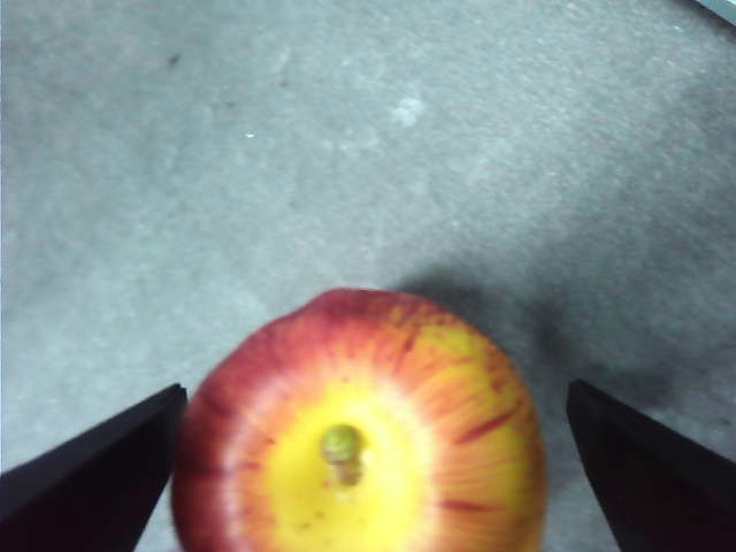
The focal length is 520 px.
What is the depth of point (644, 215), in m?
0.141
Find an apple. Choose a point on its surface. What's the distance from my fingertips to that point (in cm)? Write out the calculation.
Where the fingertips would meet: pixel (381, 398), depth ≈ 12.3 cm
Apple: pixel (366, 426), depth ≈ 8.6 cm
Ahead = object depth - fingertip depth = 8.6 - 12.3 = -3.7 cm
Right of the fingertips ≈ -0.3 cm
Down from the fingertips ≈ -0.5 cm
Total distance = √(ahead² + right² + down²) = √((-3.7)² + (-0.3)² + (-0.5)²) = 3.7 cm
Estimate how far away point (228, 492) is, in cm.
8.7
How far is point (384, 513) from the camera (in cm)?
8.3
